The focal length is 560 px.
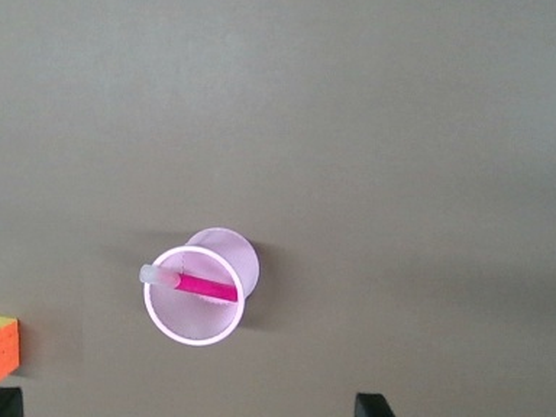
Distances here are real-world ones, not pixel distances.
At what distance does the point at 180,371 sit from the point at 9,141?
31.2cm

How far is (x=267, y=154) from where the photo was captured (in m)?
0.548

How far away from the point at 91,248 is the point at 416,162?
34.4cm

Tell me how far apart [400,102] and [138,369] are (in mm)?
391

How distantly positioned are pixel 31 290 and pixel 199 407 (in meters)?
0.230

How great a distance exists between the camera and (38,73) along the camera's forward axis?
56.8 cm

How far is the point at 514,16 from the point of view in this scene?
1.634 ft

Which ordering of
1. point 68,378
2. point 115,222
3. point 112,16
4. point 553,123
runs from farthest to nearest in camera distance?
point 68,378
point 115,222
point 112,16
point 553,123

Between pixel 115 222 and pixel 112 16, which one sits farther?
pixel 115 222

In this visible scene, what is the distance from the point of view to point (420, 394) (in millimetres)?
565

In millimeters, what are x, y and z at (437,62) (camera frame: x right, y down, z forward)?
(140, -129, 513)

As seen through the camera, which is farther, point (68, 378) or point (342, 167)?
point (68, 378)

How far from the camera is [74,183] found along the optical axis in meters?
0.582

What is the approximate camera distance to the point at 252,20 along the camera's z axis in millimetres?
529

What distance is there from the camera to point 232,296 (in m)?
0.548

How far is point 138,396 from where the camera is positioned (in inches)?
24.11

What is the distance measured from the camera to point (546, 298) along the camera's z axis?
53.3cm

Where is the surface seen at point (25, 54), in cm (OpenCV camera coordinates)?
(-26.5, -16.2, 56.7)

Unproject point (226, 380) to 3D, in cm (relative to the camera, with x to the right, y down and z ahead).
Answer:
(-5.6, 18.3, 59.4)

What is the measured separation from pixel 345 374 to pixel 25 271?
1.204ft

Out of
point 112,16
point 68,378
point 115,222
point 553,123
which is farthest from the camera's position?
point 68,378

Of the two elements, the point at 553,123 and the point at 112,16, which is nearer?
the point at 553,123

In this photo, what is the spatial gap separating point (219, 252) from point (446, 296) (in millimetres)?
222
